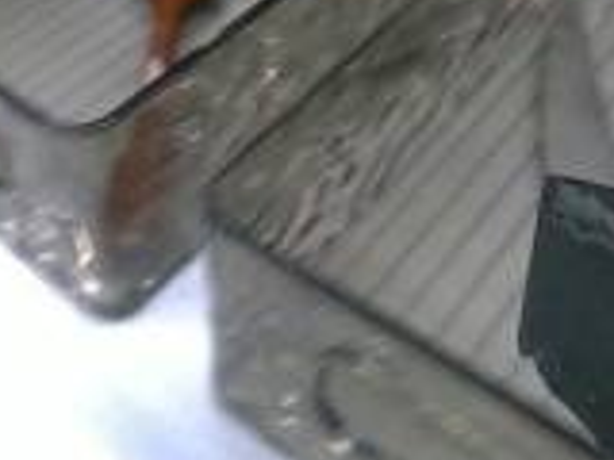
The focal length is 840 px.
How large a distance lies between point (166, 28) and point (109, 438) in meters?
0.150

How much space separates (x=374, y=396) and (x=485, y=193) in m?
0.120

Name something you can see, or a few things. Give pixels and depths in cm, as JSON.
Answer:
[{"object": "knife", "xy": [573, 90], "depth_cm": 30.1}]

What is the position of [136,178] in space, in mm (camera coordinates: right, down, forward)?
(-41, -12, 195)

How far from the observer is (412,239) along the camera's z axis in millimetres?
255

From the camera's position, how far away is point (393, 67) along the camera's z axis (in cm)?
22.0

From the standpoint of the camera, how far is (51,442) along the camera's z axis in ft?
0.671

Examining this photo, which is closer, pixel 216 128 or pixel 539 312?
pixel 539 312

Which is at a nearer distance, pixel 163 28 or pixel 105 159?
pixel 105 159

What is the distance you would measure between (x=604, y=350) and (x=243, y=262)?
0.267 ft

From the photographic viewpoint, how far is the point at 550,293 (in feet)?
0.331

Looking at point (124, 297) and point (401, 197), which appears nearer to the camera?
point (124, 297)

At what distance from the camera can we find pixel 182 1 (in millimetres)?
302

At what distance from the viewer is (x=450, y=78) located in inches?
10.70

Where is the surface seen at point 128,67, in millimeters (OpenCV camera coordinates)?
(-64, -59, 292)

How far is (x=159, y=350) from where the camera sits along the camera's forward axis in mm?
223

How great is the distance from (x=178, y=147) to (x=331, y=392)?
0.070 meters

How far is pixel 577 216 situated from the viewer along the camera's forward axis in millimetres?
95
